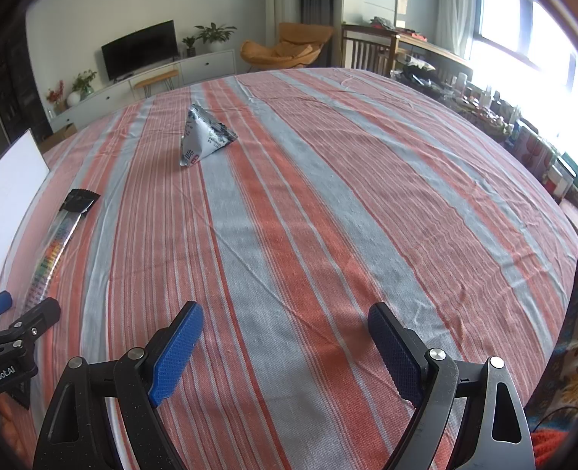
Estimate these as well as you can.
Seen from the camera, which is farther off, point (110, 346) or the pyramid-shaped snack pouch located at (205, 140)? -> pyramid-shaped snack pouch located at (205, 140)
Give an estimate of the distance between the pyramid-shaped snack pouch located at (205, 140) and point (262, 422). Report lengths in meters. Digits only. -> 0.217
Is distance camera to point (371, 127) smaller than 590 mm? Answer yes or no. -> yes
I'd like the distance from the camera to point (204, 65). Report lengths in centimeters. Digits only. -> 195.6
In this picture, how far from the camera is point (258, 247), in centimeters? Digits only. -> 14.3
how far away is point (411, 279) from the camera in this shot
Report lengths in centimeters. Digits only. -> 12.7
